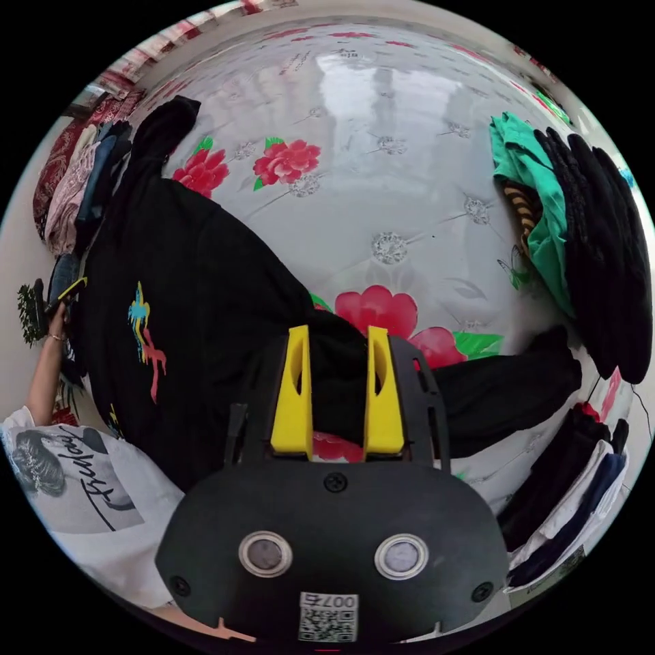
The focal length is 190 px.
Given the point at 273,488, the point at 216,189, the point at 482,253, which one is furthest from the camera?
the point at 216,189

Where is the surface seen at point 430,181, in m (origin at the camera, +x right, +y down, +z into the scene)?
(0.108, -0.164, 0.147)

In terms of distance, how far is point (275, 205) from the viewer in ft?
0.569

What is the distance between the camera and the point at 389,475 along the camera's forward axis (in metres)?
0.044

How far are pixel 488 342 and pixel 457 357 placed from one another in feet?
0.134

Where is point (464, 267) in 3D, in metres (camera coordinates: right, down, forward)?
(0.134, -0.067, 0.154)

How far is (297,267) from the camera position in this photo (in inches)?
7.04

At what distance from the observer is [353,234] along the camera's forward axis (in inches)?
6.59

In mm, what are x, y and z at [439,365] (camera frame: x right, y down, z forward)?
(108, 29, 168)

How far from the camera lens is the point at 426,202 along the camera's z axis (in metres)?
0.152

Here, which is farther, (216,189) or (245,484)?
(216,189)

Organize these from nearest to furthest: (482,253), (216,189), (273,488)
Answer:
1. (273,488)
2. (482,253)
3. (216,189)

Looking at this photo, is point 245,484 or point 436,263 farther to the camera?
point 436,263

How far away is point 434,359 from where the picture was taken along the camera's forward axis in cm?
16.9

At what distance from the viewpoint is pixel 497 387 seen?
0.145 metres

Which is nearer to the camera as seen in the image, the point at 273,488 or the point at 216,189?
the point at 273,488

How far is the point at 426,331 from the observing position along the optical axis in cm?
16.8

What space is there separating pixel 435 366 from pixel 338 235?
0.159 m

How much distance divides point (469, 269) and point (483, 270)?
0.017 meters

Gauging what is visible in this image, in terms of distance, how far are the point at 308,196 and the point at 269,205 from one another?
45 millimetres

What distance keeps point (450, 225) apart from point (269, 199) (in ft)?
0.638

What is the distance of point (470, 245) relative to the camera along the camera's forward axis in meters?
0.150

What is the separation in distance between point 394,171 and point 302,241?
0.128 metres
